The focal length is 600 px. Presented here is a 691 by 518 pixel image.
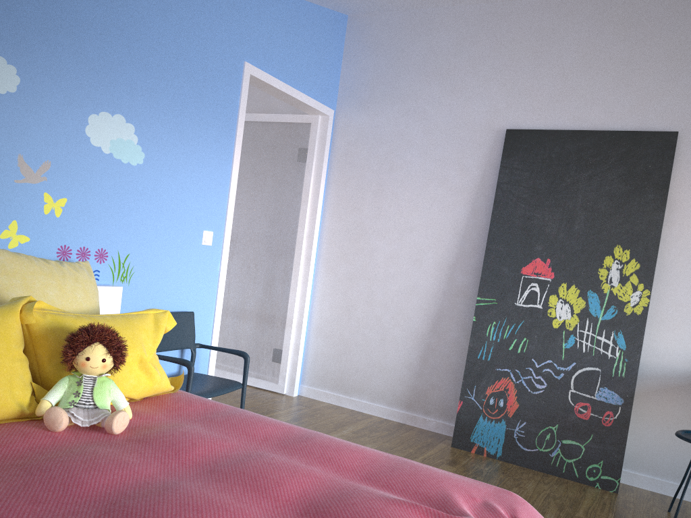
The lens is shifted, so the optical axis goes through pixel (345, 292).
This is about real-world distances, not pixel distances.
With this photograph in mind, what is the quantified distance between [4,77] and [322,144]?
2.35m

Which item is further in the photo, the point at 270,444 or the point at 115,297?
the point at 115,297

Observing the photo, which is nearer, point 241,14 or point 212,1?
point 212,1

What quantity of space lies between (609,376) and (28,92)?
3.17 m

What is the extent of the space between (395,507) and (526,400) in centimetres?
222

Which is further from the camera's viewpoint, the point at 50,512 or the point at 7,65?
the point at 7,65

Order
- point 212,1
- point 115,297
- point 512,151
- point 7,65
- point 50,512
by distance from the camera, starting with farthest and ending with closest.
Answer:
point 512,151, point 212,1, point 115,297, point 7,65, point 50,512

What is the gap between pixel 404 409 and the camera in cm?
411

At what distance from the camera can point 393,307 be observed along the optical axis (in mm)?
4161

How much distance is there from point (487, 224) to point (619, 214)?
79 centimetres

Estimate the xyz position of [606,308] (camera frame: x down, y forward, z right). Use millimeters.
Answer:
(95, 3378, 1478)

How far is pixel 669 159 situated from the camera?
10.9ft

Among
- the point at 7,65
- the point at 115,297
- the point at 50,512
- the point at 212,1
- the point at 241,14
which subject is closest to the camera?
the point at 50,512

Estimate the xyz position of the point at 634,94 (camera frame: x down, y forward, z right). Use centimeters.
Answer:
(-114, 344, 167)

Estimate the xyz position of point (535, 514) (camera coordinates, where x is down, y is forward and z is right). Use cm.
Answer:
(66, 178, 56)

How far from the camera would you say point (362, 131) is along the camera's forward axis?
4.29 meters

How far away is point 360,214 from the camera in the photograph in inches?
169

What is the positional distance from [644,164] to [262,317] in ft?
9.01

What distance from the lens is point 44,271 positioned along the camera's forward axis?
2.22 m

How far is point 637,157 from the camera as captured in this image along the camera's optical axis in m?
3.39

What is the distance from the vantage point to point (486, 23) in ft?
12.7

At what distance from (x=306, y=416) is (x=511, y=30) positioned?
281cm

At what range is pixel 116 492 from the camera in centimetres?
142
